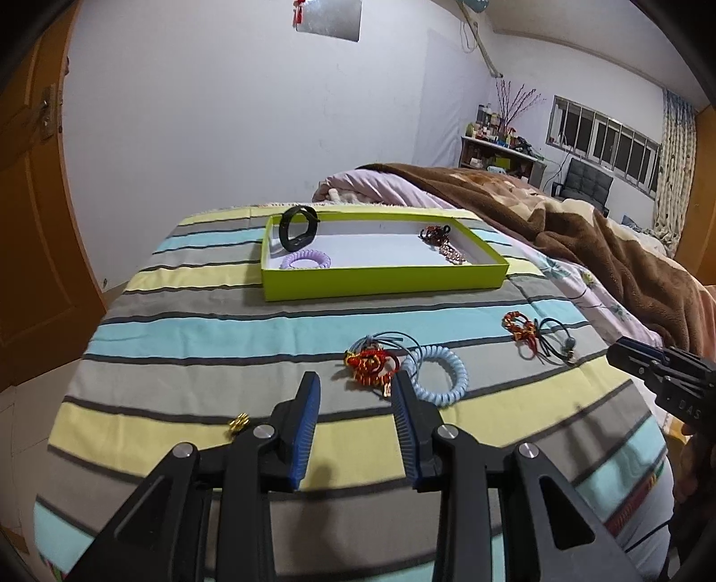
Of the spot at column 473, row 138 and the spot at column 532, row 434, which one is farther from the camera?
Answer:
The spot at column 473, row 138
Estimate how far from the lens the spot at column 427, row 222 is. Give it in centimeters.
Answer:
40.1cm
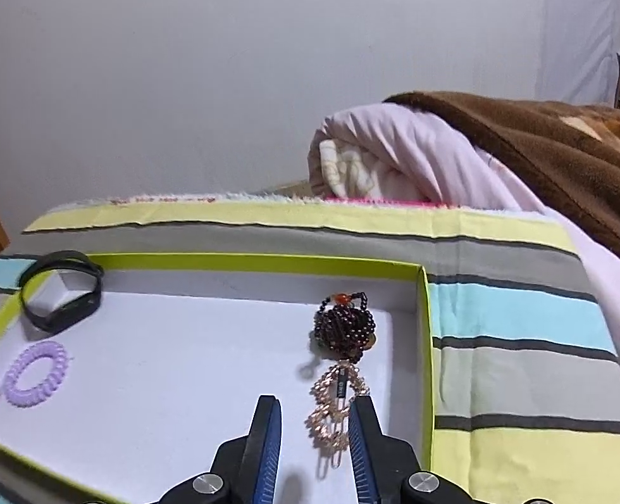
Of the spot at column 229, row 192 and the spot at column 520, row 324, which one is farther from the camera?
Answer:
The spot at column 229, row 192
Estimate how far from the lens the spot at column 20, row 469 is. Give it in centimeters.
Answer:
14.7cm
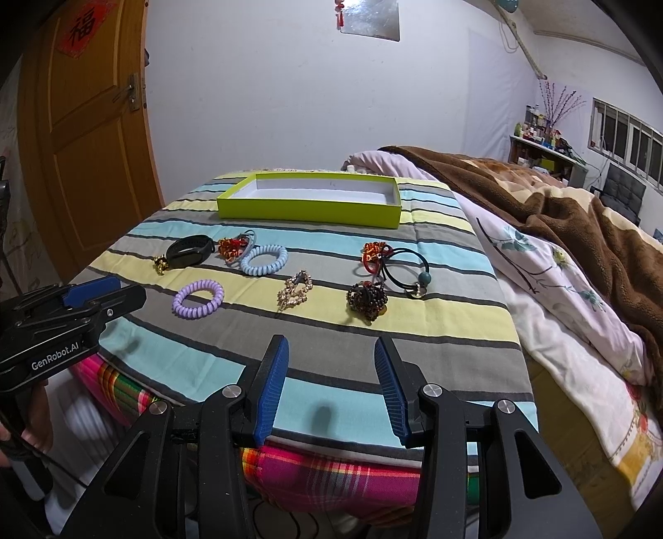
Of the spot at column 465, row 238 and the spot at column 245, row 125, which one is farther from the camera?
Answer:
The spot at column 245, row 125
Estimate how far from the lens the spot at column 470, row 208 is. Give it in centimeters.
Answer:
50.3cm
